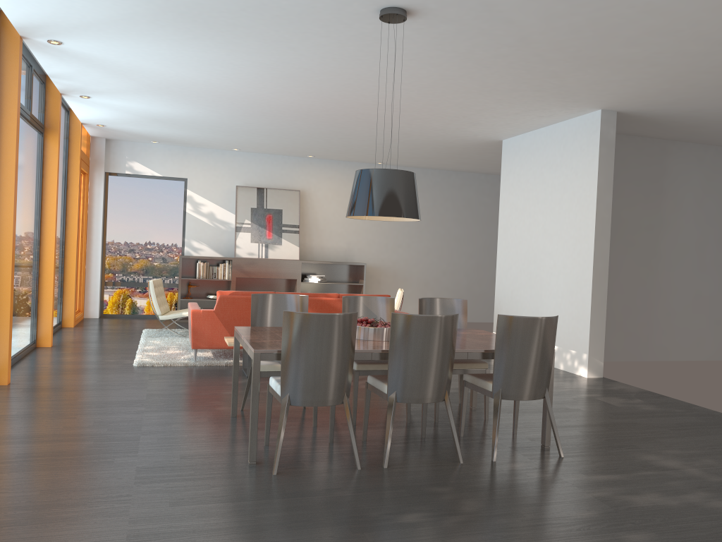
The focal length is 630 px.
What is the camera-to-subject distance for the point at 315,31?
16.9 ft

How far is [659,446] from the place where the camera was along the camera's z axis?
4.67 m

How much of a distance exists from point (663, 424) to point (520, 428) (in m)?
1.34

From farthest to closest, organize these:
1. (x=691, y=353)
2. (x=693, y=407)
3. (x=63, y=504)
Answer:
1. (x=691, y=353)
2. (x=693, y=407)
3. (x=63, y=504)

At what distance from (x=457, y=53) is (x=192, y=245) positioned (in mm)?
7313

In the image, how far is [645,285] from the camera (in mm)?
8835

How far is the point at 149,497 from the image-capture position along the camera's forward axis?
3284 mm

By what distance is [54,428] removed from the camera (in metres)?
4.43

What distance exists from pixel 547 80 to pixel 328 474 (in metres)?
4.49

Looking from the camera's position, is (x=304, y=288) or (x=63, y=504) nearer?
(x=63, y=504)

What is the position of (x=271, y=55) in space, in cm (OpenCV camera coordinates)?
(-83, -196, 585)

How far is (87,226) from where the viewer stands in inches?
428

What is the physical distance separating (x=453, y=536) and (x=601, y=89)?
5.09 m

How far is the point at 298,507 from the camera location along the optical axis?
10.7ft

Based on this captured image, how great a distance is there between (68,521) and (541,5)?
431 cm

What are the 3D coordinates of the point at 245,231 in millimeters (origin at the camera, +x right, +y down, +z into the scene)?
(-2123, -633, 11516)

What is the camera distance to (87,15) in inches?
199

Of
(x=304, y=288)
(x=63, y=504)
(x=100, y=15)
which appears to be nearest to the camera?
(x=63, y=504)

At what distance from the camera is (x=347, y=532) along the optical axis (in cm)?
298

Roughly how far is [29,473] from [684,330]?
8.57 meters

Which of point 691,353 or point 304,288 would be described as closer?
point 691,353

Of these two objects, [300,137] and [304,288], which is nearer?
[300,137]

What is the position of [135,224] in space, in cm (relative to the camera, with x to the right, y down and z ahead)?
(-408, -74, 1129)
